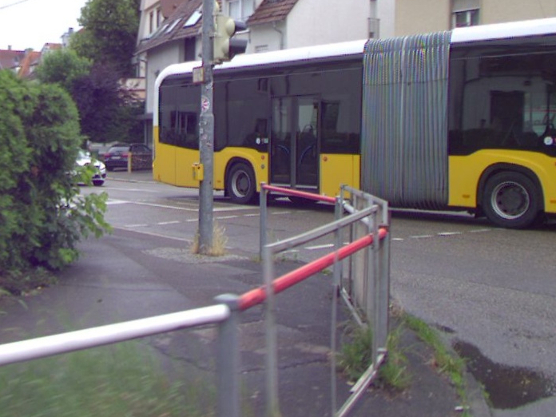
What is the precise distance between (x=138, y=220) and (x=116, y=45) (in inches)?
2090

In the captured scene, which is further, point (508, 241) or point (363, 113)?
point (363, 113)

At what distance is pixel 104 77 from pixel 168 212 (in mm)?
35444

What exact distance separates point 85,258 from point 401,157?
832 cm

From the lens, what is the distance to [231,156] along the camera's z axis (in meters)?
18.7

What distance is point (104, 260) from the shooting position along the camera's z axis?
8.51 m

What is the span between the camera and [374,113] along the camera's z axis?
627 inches

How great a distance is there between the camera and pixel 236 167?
1861 centimetres

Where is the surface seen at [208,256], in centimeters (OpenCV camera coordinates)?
(-83, 55, 956)

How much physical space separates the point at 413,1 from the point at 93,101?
25212mm

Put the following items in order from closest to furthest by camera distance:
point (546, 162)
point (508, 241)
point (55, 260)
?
1. point (55, 260)
2. point (508, 241)
3. point (546, 162)

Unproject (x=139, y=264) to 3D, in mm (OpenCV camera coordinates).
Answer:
(-1442, 577, 8297)

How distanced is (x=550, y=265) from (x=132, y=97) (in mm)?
44739

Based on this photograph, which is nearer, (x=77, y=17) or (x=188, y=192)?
(x=188, y=192)

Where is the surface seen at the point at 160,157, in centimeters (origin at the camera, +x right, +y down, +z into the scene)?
(-303, -125, 2048)

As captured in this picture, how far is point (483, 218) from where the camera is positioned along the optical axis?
15646mm

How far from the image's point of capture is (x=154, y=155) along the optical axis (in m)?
20.6

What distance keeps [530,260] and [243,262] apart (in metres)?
3.45

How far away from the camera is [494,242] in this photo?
12.0m

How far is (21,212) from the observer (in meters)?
7.05

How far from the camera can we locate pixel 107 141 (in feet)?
167

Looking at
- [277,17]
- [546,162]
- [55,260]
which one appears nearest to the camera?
[55,260]

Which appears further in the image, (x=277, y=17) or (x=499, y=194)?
(x=277, y=17)
